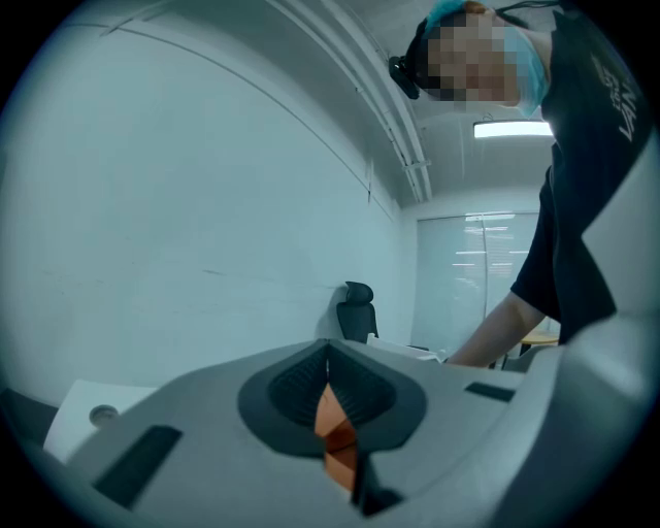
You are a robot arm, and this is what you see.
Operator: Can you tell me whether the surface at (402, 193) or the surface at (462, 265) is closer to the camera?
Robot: surface at (462, 265)
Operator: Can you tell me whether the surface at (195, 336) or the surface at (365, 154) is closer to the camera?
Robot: surface at (195, 336)
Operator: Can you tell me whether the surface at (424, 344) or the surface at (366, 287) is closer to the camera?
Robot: surface at (366, 287)
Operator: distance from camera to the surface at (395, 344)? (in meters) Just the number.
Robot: 0.64
